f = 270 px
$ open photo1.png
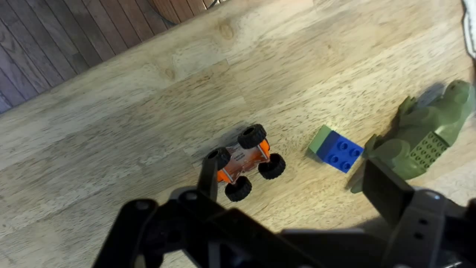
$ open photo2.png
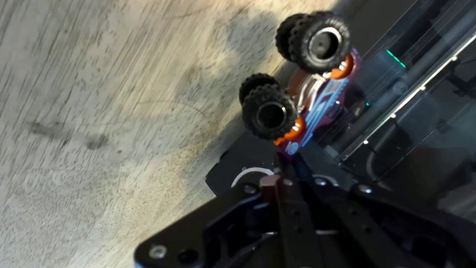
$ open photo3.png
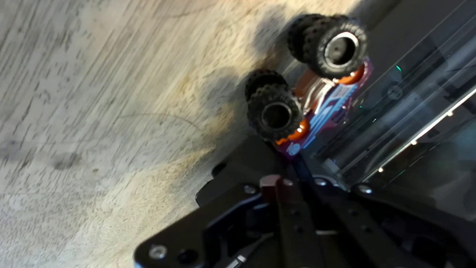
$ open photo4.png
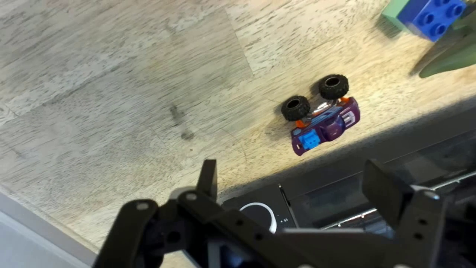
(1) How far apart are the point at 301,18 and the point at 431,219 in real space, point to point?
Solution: 19.1 cm
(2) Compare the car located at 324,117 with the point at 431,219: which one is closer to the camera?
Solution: The point at 431,219
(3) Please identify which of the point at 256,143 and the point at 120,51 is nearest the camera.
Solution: The point at 120,51
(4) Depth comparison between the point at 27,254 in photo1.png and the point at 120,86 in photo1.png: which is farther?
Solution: The point at 27,254 in photo1.png
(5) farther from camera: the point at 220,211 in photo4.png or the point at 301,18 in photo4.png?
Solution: The point at 301,18 in photo4.png
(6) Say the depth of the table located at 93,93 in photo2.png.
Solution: 14.7 cm
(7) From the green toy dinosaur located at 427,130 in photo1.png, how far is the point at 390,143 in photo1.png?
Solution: 3.6 cm
